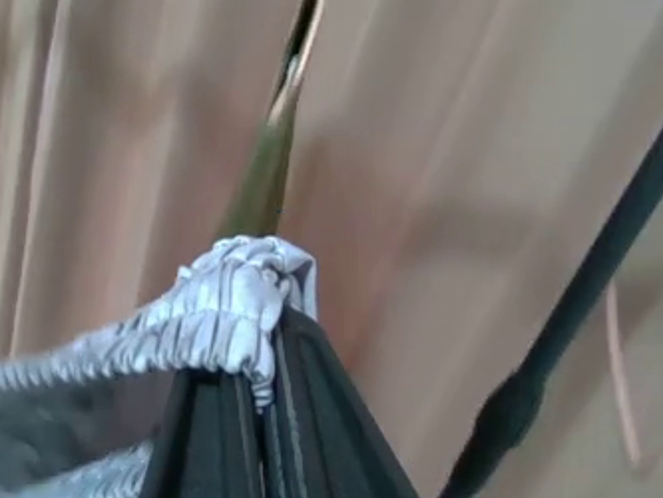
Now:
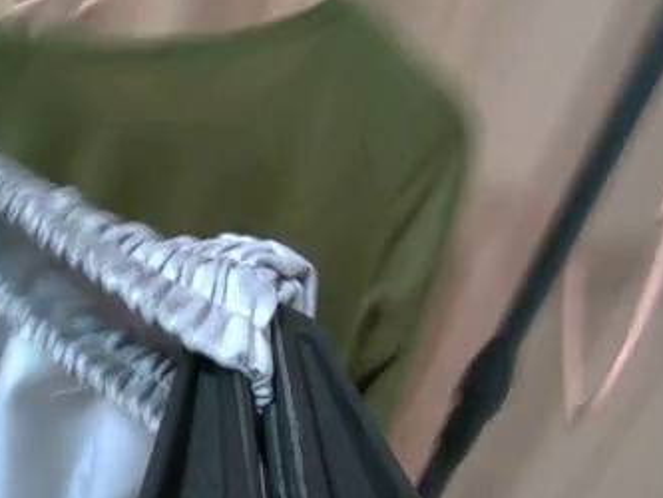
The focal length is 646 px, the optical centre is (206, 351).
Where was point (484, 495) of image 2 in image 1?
out of view
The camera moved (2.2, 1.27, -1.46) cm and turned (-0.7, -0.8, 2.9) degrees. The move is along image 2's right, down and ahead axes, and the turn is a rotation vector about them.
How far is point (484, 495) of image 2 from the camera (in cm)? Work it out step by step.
Same point in image 1: out of view, so can't triangulate
Estimated depth ~ 87.0 cm
